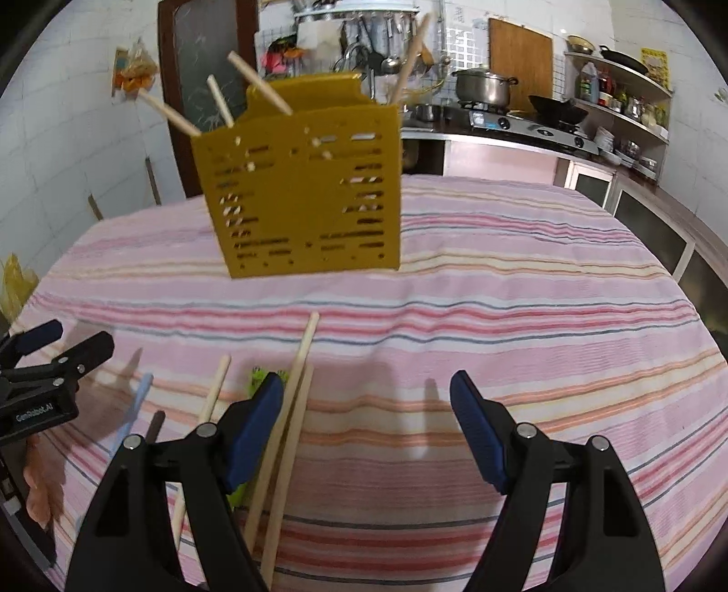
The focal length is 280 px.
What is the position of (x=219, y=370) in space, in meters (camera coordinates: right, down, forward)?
(-0.093, 0.046, 0.158)

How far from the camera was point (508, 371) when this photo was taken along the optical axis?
0.488 feet

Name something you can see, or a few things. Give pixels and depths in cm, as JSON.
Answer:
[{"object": "stove", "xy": [523, 125], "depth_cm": 83.1}, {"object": "dark stick", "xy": [156, 426], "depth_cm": 12.5}]

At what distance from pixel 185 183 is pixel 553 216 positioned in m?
1.92

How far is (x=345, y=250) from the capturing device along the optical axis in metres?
0.22

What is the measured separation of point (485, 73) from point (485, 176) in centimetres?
46.7

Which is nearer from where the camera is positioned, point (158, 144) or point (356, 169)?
point (356, 169)

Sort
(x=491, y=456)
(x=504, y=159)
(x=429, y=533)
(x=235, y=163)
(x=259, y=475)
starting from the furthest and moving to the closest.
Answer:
(x=504, y=159), (x=235, y=163), (x=259, y=475), (x=429, y=533), (x=491, y=456)

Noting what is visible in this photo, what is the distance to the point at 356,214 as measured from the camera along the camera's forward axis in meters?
0.20

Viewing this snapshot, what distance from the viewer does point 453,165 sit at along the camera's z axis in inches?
36.19

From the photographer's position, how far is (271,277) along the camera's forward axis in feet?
0.76

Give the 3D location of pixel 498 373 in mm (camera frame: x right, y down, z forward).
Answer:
(79, 44, 149)

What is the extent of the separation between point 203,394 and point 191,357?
0.115 ft

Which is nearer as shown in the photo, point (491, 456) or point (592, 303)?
point (491, 456)

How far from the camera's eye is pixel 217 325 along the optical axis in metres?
0.19

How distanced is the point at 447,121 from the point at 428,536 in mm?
1397

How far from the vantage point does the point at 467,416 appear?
93mm

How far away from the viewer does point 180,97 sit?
1.05 metres
